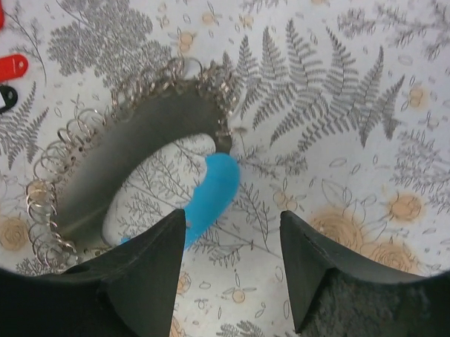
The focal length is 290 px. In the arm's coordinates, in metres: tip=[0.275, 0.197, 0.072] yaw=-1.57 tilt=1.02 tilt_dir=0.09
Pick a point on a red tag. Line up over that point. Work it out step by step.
Red tag: pixel (10, 67)
Spot straight below the gripper: (245, 219)
Gap right in the image: about -0.205 m
Gap up in the image: about 0.131 m
Image right, in the arm's axes = (cos(yaw), sin(yaw)) = (cos(-1.57), sin(-1.57)) = (0.001, -1.000)
Image up, in the arm's axes = (-sin(yaw), cos(yaw)) = (1.000, 0.001)
Move = gap right * image right + gap up * image up = -0.205 * (0.001, -1.000) + 0.131 * (1.000, 0.001) = (0.131, 0.205) m
Target = tip + move = (0.275, 0.197) + (0.131, 0.205) = (0.406, 0.402) m
Distance to move = sqrt(0.131^2 + 0.205^2) = 0.243 m
Lined up to begin with (within 0.02 m)? 0.243 >= 0.02, so no
